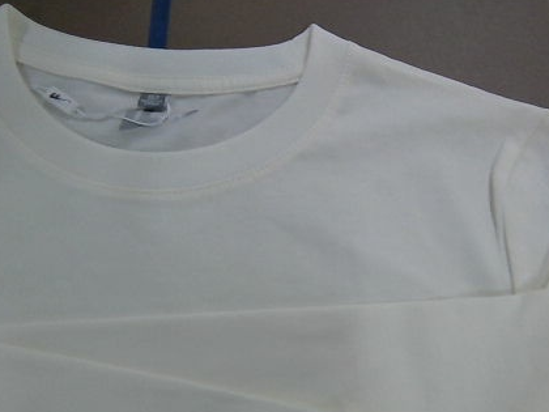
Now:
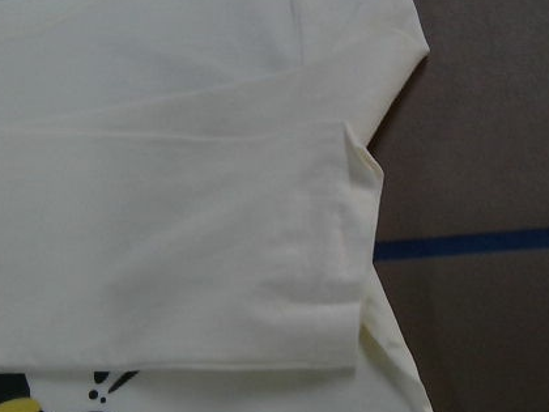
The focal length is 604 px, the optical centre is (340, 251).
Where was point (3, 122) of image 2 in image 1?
[154, 308]
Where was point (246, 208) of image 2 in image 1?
out of view
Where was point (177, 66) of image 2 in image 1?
[369, 267]
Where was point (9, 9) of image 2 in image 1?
[159, 165]
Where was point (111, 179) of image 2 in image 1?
[298, 401]
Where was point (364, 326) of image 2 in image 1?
out of view
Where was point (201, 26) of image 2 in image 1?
[396, 224]
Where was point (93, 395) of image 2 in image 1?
out of view
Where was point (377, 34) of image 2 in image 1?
out of view
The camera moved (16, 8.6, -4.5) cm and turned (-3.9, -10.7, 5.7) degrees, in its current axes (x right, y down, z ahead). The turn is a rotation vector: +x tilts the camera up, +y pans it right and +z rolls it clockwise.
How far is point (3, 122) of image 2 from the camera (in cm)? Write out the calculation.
Match in image 1: (154, 308)
Lens distortion: small
With the camera's turn undone = (154, 308) rotated by (3.9, 10.7, -5.7) degrees = (277, 277)
Shift in x = 277 - 3 = 274 px
Pixels from centre = 277 - 340 = -63 px
Depth = (focal length × move right - pixels from centre × move ahead) / shift = (604 × 16 - (-63) × (-4.5)) / 274 = (9664 - 283.5) / 274 = 9380.5 / 274 = 34.2 cm
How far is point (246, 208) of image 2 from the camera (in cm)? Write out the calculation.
Match in image 1: out of view, so can't triangulate
Depth ≈ 30.7 cm
